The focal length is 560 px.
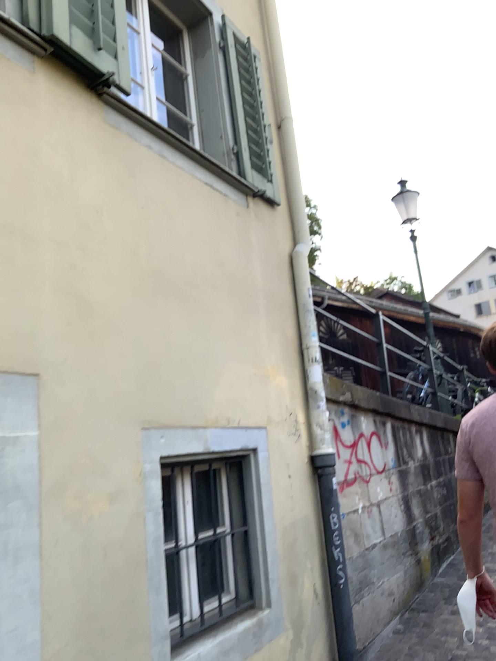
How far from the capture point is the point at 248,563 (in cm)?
288

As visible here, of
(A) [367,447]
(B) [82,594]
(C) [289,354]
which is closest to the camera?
(B) [82,594]

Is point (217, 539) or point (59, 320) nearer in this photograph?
point (59, 320)

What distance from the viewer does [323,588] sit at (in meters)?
3.23

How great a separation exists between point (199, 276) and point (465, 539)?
65.7 inches

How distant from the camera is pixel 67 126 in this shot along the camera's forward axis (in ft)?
7.23

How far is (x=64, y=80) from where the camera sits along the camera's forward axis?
2.24 meters

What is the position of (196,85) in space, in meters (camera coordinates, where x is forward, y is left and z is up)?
(3.46, 0.33, 1.52)

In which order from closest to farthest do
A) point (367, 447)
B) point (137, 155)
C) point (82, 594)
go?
point (82, 594)
point (137, 155)
point (367, 447)

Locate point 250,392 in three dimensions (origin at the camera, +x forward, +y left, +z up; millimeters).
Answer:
(3023, -9, -348)

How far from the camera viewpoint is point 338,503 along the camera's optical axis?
3551 millimetres

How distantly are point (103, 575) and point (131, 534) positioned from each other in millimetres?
186

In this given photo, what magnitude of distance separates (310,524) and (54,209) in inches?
88.0

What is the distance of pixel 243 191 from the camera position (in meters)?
3.41

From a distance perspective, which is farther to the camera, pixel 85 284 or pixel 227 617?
pixel 227 617

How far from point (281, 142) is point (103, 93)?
1824 millimetres

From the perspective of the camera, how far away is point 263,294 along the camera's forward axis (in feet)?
11.2

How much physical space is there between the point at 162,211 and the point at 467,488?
1779mm

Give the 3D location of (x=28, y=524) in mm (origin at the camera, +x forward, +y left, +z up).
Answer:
(1707, 678, -602)

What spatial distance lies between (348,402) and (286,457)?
1.25 m

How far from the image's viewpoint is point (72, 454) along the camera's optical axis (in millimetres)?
1903

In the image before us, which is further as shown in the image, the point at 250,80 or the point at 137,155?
the point at 250,80

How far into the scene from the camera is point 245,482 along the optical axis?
2.96m
